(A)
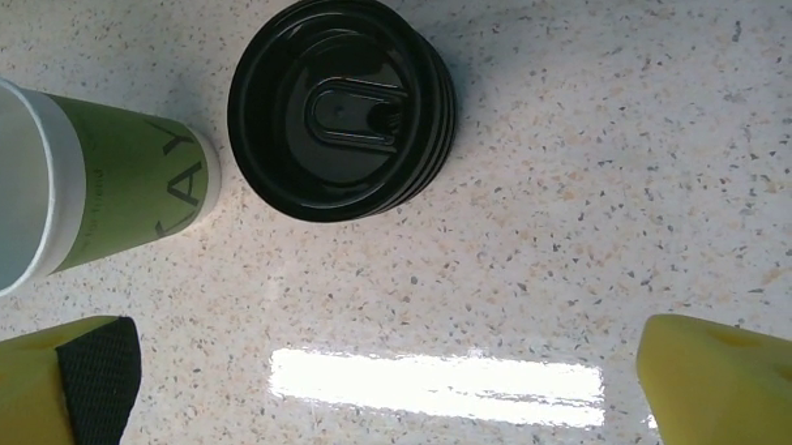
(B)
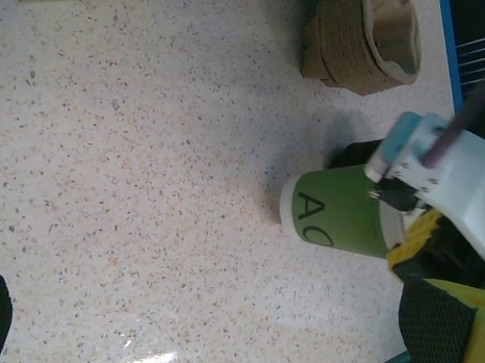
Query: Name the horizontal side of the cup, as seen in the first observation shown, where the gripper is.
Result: right
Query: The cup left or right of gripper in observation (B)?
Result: right
